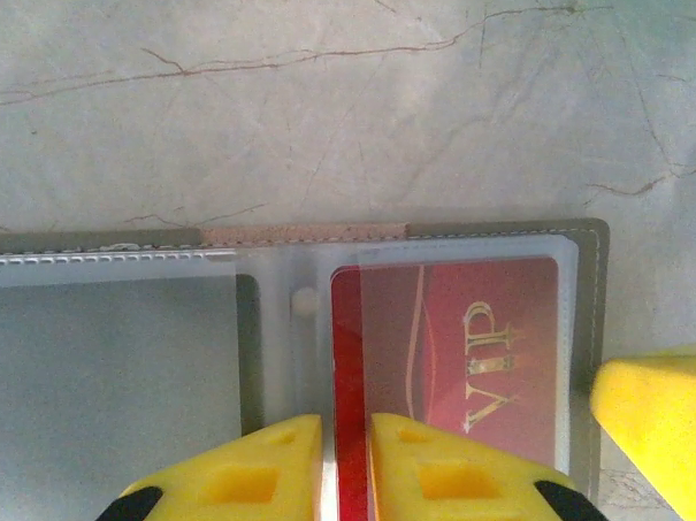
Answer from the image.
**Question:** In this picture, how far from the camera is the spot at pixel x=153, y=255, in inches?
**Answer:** about 3.3 inches

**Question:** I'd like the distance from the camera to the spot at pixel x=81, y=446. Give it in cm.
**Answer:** about 8.2 centimeters

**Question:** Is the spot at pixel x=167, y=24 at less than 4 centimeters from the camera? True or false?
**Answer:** false

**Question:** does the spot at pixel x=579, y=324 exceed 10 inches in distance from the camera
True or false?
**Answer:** false

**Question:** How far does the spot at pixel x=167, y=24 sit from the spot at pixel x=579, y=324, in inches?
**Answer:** about 4.8 inches

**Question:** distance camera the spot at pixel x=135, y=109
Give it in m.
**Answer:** about 0.082 meters

